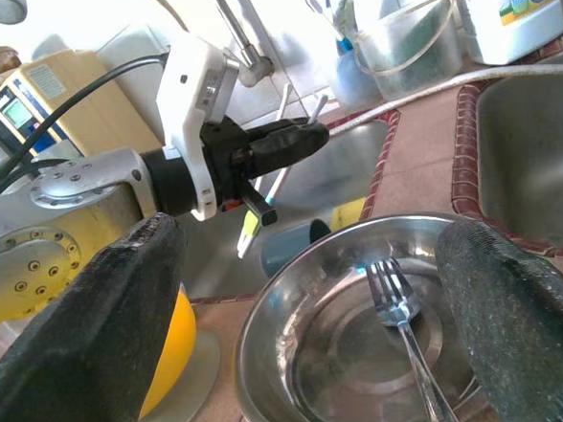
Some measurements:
(1) I'd like the distance from the camera to the steel fork at 404,322.
Solution: 19.6 centimeters
(2) I'd like the distance from the camera to pixel 536,56.
Solution: 40.0 centimeters
(3) I'd like the distance from the camera to pixel 538,7.
Solution: 38.0 centimeters
(4) I'd like the distance from the camera to pixel 425,222.
Solution: 21.1 centimeters
